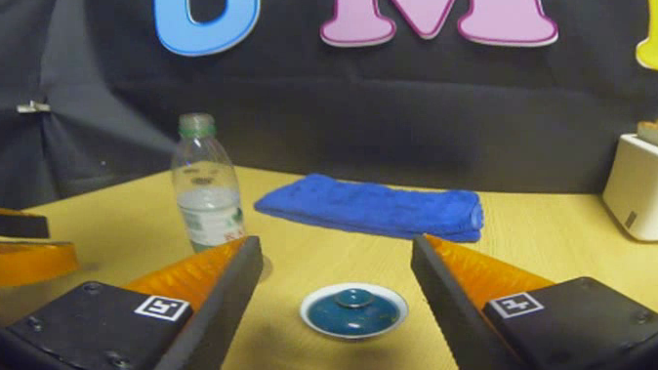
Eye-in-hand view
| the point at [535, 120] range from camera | 41.8 cm |
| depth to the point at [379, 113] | 52.1 cm |
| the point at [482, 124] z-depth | 46.0 cm |
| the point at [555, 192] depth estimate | 46.5 cm |
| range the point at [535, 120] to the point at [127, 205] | 74.2 cm |
